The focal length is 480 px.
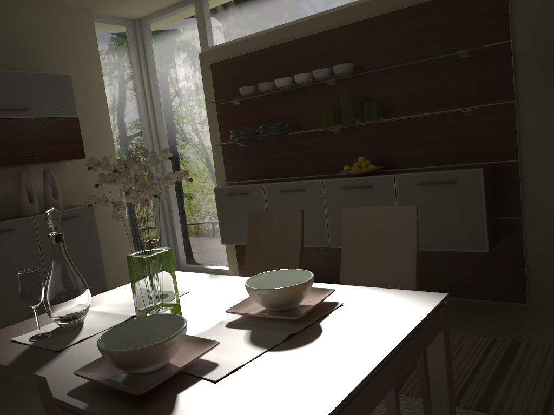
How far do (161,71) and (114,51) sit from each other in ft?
1.75

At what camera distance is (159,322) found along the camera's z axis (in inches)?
54.1

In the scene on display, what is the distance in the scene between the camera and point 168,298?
1.61m

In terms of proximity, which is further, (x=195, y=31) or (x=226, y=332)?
(x=195, y=31)

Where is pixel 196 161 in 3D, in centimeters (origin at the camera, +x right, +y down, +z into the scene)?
(-91, -52, 542)

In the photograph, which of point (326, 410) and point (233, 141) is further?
point (233, 141)

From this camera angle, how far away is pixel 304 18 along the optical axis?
428cm

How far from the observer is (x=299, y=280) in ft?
5.49

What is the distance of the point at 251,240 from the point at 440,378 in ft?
4.13

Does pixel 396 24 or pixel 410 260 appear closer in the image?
pixel 410 260

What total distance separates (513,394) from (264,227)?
1.47 metres

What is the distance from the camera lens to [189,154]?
5.47 m

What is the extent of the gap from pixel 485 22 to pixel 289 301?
2758mm

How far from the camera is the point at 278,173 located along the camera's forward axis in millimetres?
4567

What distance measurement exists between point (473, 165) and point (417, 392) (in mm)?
1749

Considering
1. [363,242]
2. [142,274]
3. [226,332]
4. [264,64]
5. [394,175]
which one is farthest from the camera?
[264,64]

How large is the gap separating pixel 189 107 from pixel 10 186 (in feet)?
6.50

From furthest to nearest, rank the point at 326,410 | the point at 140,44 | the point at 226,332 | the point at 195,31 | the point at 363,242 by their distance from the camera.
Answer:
the point at 140,44 → the point at 195,31 → the point at 363,242 → the point at 226,332 → the point at 326,410

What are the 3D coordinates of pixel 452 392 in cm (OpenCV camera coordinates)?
(59, 62, 160)

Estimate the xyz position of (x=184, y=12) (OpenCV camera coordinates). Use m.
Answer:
(-0.99, -2.09, 5.14)

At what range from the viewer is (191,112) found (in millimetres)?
5331

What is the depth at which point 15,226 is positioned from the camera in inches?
158

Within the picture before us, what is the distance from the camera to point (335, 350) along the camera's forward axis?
49.3 inches
